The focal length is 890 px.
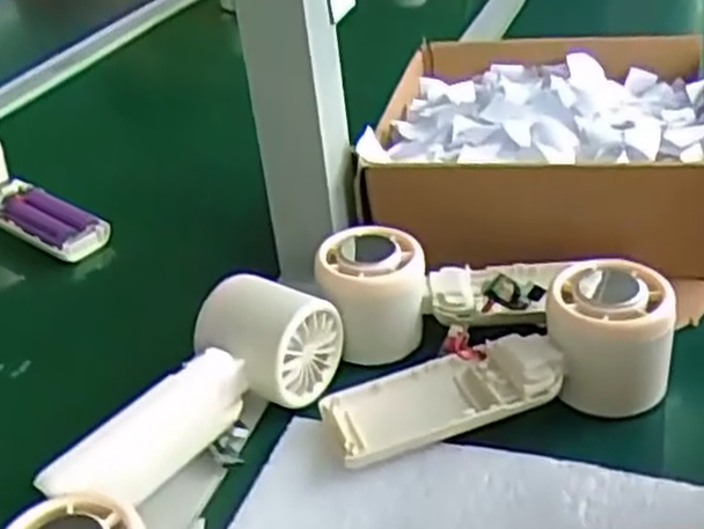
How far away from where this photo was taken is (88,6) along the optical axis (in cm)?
142.2

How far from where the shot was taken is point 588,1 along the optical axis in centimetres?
110.0

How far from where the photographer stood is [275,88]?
478 millimetres

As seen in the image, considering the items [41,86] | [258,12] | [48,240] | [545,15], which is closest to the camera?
[258,12]

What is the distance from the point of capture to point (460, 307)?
45.5cm

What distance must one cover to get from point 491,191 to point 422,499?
0.631ft

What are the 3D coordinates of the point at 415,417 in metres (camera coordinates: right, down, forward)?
(0.029, 0.071, 0.416)

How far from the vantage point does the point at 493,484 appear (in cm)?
37.5

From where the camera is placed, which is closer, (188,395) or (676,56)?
(188,395)

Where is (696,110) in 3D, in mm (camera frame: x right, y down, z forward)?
(214, -96, 554)

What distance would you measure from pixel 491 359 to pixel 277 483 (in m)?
0.115

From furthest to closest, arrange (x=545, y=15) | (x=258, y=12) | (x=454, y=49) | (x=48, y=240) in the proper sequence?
(x=545, y=15), (x=454, y=49), (x=48, y=240), (x=258, y=12)

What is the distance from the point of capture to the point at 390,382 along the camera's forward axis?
41.7 centimetres

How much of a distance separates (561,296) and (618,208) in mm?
95

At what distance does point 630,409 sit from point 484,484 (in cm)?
8.5

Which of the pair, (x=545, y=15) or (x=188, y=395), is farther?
(x=545, y=15)

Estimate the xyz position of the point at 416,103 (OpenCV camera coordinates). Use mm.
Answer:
(45, -113, 619)

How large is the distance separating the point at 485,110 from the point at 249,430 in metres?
0.252

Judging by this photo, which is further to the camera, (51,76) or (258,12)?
(51,76)

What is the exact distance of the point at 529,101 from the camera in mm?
551

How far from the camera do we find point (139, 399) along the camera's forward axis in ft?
1.251

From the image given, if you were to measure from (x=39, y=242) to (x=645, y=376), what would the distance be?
40.0cm

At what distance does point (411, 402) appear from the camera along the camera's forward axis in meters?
0.418
